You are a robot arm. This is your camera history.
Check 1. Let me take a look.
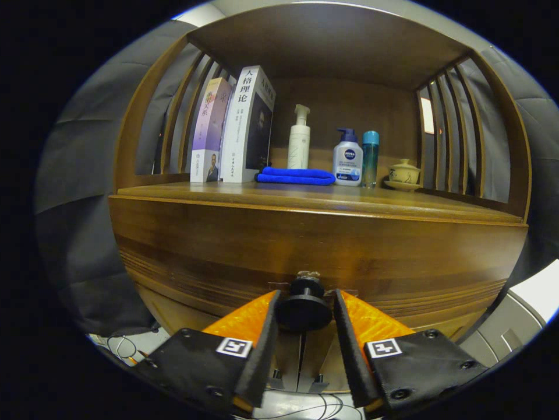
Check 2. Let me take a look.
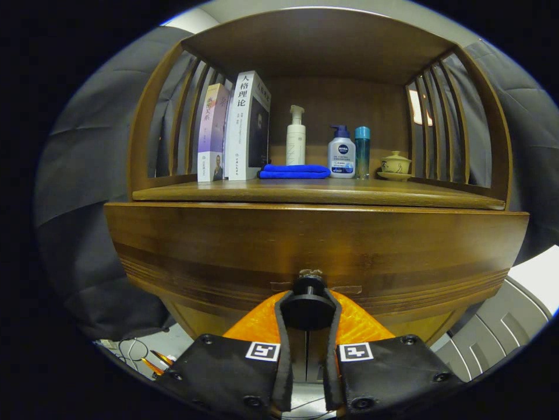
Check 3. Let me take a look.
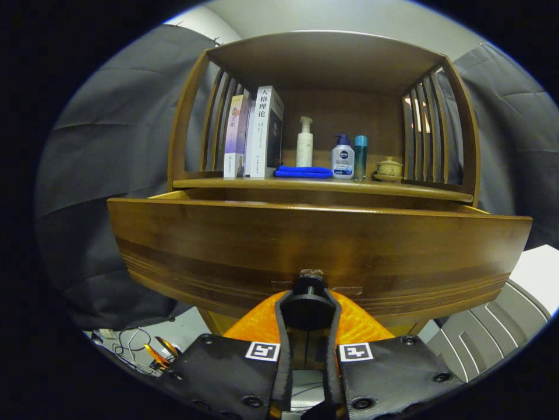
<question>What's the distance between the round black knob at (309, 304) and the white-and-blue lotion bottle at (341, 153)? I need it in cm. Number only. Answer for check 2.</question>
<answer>35.4</answer>
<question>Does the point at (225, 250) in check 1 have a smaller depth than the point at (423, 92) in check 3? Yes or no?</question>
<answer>Yes</answer>
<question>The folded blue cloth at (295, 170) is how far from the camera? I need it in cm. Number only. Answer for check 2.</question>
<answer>35.2</answer>
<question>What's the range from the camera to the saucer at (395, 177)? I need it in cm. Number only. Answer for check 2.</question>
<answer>37.2</answer>
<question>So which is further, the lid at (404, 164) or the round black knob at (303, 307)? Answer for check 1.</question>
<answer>lid</answer>
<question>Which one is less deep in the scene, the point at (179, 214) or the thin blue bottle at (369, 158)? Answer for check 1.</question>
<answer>point at (179, 214)</answer>
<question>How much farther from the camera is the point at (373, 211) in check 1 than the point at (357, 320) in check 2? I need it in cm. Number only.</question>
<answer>4.0</answer>
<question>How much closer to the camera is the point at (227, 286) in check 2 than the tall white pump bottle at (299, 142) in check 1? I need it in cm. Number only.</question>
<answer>18.0</answer>
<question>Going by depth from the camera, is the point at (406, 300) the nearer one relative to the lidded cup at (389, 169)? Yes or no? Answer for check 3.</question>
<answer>Yes</answer>
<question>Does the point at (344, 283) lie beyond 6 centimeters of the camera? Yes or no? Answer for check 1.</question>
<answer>Yes</answer>
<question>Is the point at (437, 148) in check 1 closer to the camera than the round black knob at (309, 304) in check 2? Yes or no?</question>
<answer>No</answer>
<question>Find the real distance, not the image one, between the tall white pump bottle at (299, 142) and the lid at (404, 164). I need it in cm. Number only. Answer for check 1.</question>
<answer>23.6</answer>
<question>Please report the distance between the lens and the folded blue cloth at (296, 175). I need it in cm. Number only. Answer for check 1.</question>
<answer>32.0</answer>
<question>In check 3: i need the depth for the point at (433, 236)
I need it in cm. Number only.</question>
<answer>12.1</answer>
